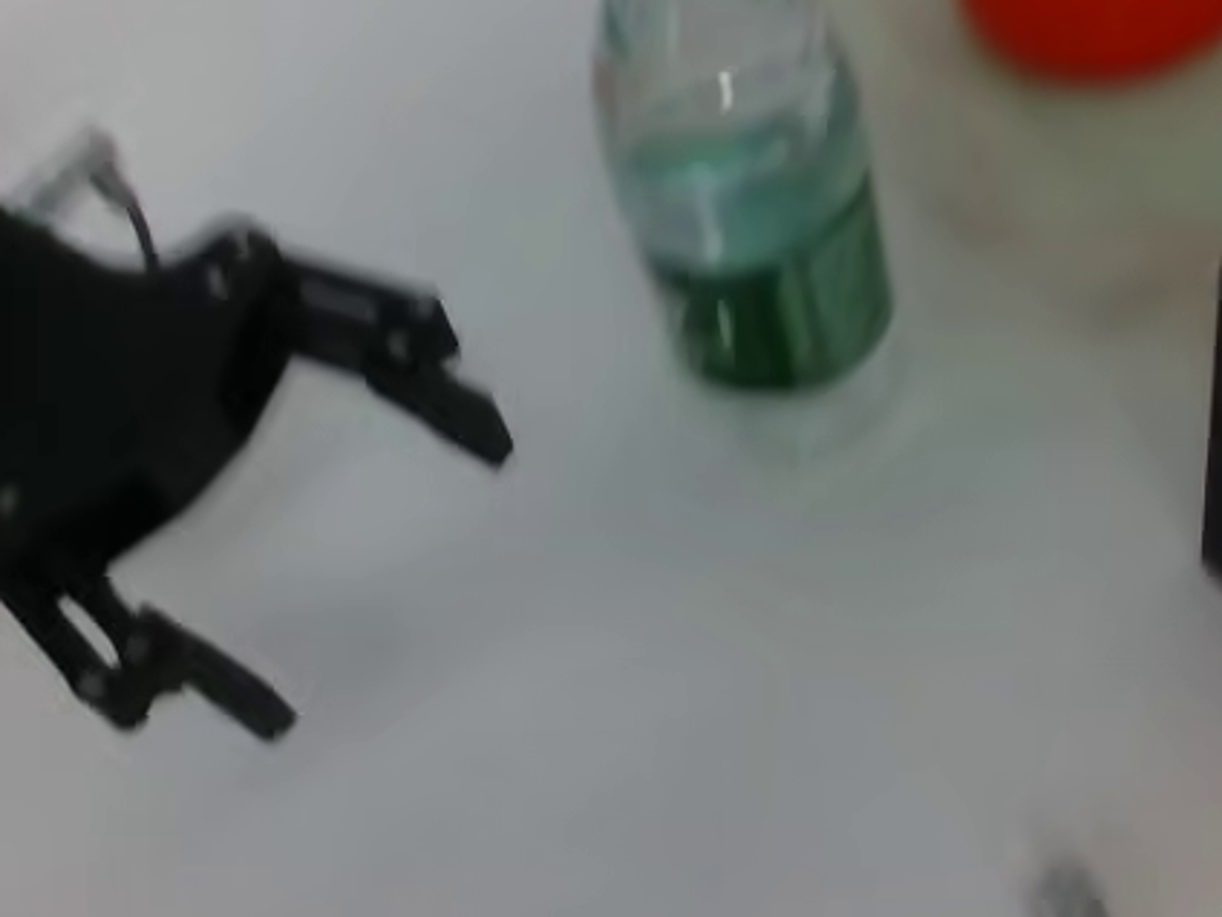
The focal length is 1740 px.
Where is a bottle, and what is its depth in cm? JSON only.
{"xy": [730, 108], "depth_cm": 37.1}
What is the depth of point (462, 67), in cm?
59.0
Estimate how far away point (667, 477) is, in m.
0.473
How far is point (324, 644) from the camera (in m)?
0.466
